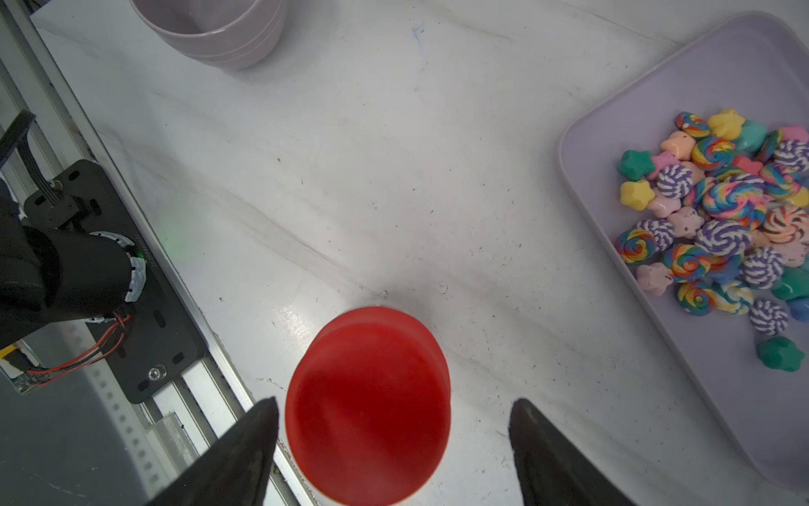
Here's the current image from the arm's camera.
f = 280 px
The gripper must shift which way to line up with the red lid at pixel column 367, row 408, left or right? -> Left.
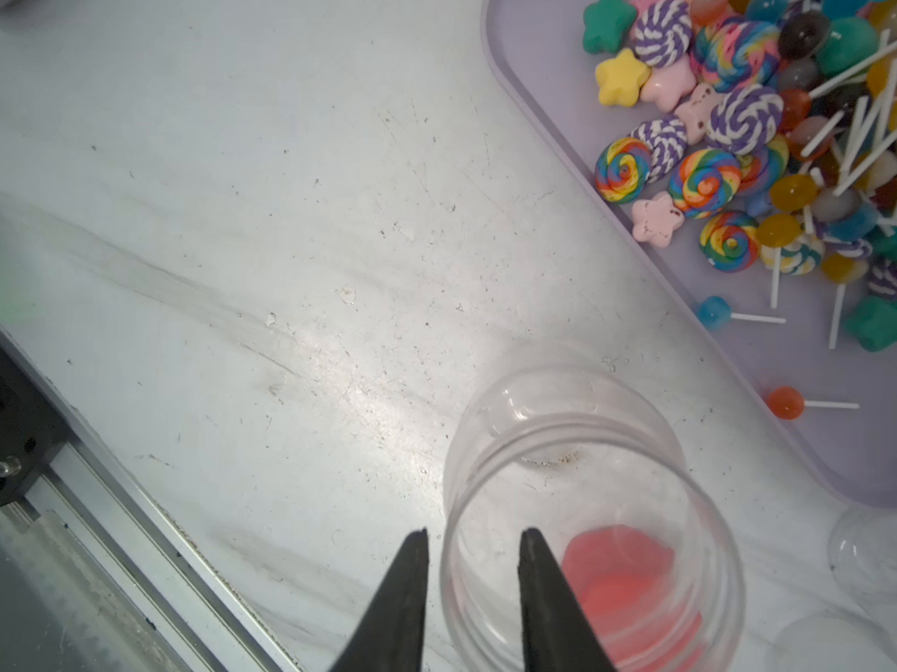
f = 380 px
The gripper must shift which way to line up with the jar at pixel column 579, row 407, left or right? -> Right.
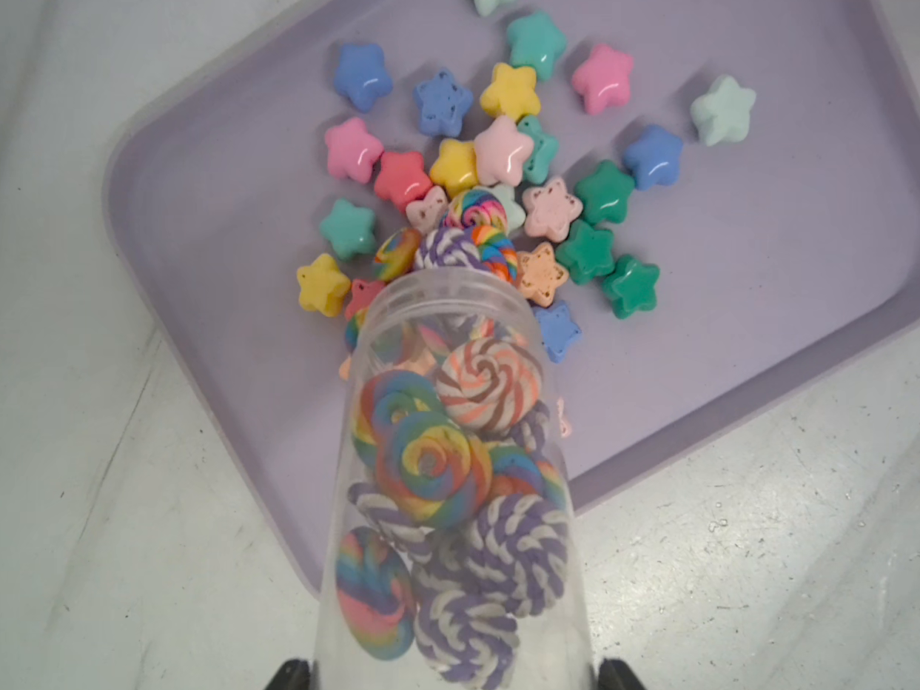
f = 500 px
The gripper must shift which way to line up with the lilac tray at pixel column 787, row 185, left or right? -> Right.
